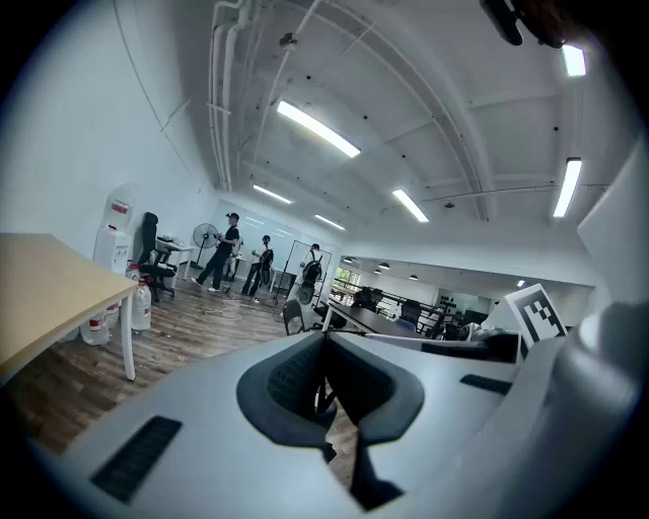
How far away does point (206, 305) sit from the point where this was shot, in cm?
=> 234.5 cm
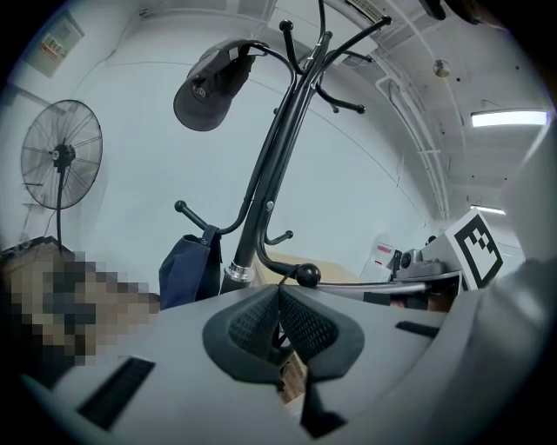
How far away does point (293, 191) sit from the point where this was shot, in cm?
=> 114.3 cm
